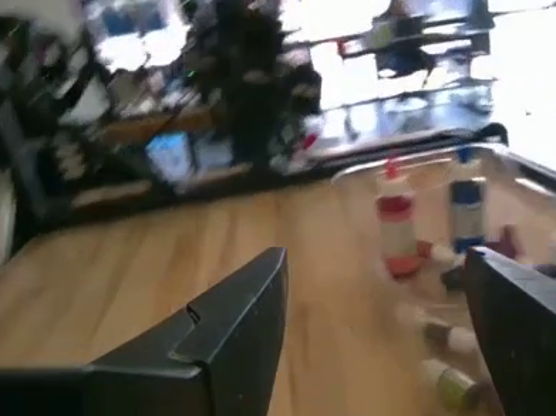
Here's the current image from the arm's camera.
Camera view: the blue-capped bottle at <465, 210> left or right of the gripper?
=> That's right.
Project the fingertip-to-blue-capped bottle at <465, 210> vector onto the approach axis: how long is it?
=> 31.4 cm along the approach axis.
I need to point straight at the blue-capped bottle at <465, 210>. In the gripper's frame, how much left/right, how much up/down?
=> You'd move 10.6 cm to the right and 11.2 cm down.
